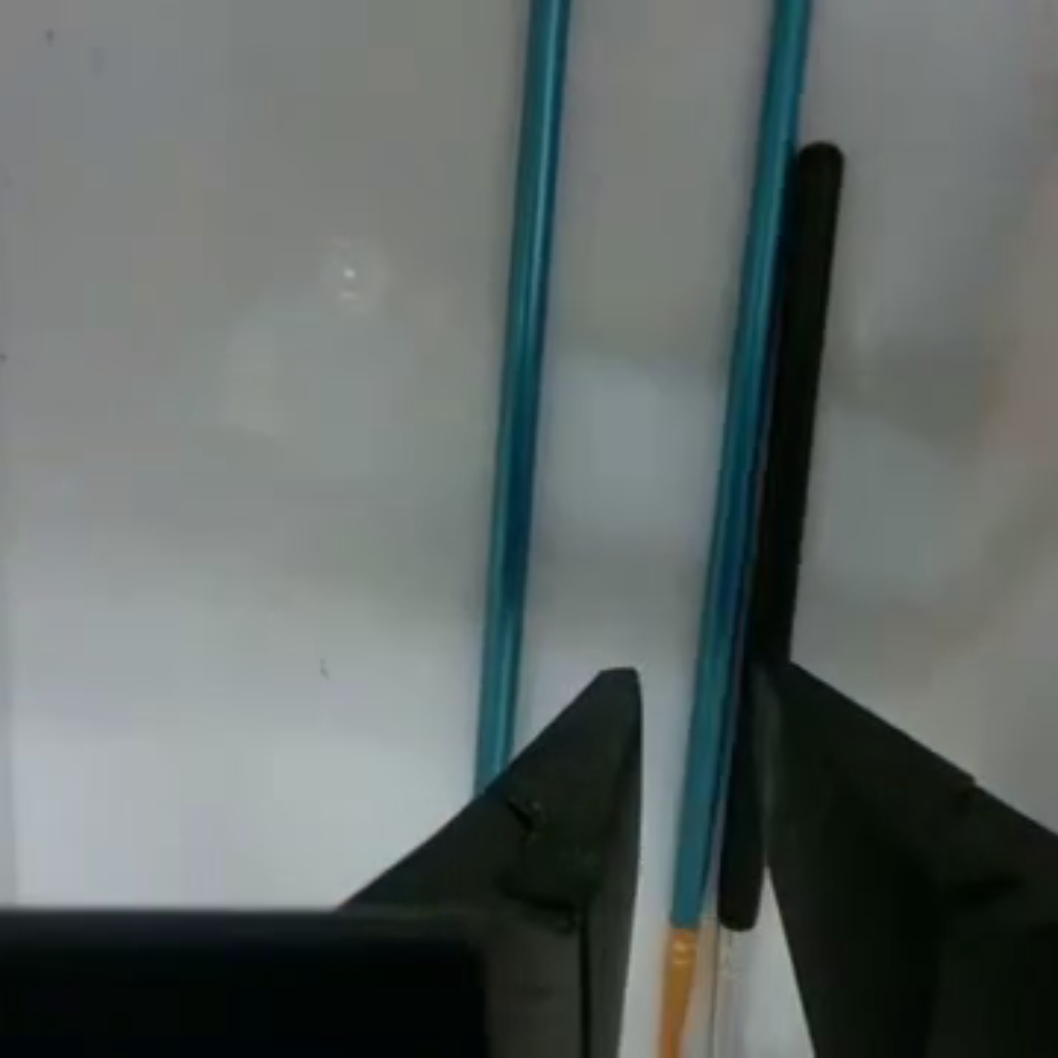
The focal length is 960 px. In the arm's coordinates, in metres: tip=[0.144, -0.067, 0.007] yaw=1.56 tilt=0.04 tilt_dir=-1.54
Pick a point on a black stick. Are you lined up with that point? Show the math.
Black stick: pixel (792, 442)
Going straight down, the gripper lands at: (691, 622)
Gap right in the image ~ 0.012 m
Gap up in the image ~ 0.025 m
Image right, in the arm's axes = (cos(yaw), sin(yaw)) = (cos(1.56), sin(1.56)) = (0.011, 1.000)
Image up, in the arm's axes = (-sin(yaw), cos(yaw)) = (-1.000, 0.011)
Move = gap right * image right + gap up * image up = 0.012 * (0.011, 1.000) + 0.025 * (-1.000, 0.011) = (-0.025, 0.012) m
Goal = tip + move = (0.144, -0.067) + (-0.025, 0.012) = (0.119, -0.055) m
Length of the move = sqrt((-0.025)**2 + 0.012**2) = 0.028 m
Lined up (within 0.02 m)? 0.028 >= 0.02, so no
